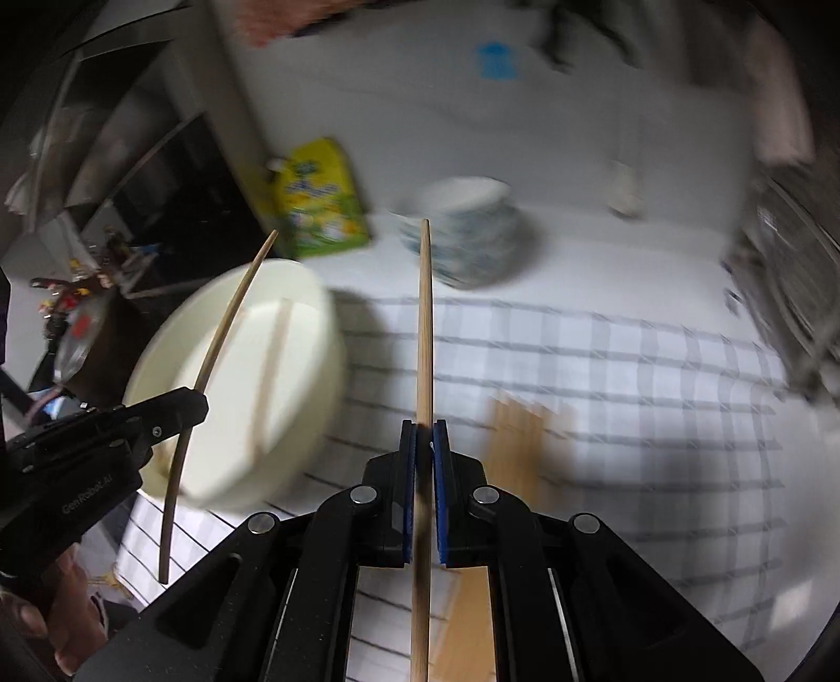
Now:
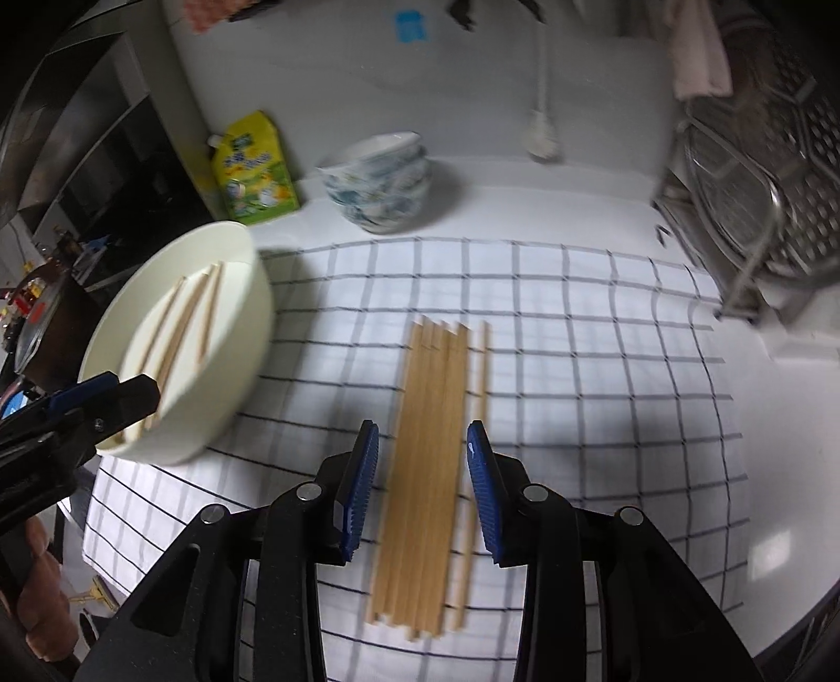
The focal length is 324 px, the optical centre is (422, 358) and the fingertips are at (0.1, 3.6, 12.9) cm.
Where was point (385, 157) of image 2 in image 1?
[469, 212]
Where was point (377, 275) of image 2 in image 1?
[455, 340]
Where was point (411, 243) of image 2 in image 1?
[491, 307]
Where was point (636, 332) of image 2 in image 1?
[702, 417]
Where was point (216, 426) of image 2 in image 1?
[279, 483]
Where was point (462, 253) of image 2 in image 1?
[544, 324]
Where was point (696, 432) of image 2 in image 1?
[745, 519]
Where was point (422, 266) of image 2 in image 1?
[502, 335]
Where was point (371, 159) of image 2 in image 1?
[455, 214]
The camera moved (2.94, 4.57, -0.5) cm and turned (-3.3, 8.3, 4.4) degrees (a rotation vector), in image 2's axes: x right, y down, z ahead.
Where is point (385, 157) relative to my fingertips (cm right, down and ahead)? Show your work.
In image 1: (469, 212)
Lens distortion: too large to triangulate
Estimated depth: about 26.6 cm
Right of the camera: about -3.6 cm
Down from the camera: about -19.3 cm
From the fingertips = (right, down, depth) - fingertips = (-3.6, -19.3, 26.6) - (0.1, 3.6, 12.9) = (-3.7, -22.9, 13.7) cm
Would closing now pinch that exact spot? no
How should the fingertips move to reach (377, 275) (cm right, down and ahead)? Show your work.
In image 1: (455, 340)
Lens distortion: small
With the camera's turn undone = (455, 340) rotated by (3.3, -8.3, -4.4) degrees = (406, 321)
Shift in y = 321 - 275 = 46 px
Pixels from centre = 321 - 358 = -37 px
Depth = (focal length * move down - pixels from centre * move ahead) / shift = (324 * 4.57 - (-37) * (-0.5)) / 46 = (1480.68 - 18.5) / 46 = 1462.18 / 46 = 31.8 cm
Right of the camera: about -4.5 cm
Down from the camera: about -8.3 cm
From the fingertips = (right, down, depth) - fingertips = (-4.5, -8.3, 31.8) - (0.1, 3.6, 12.9) = (-4.6, -11.9, 18.9) cm
Would closing now pinch that exact spot? no
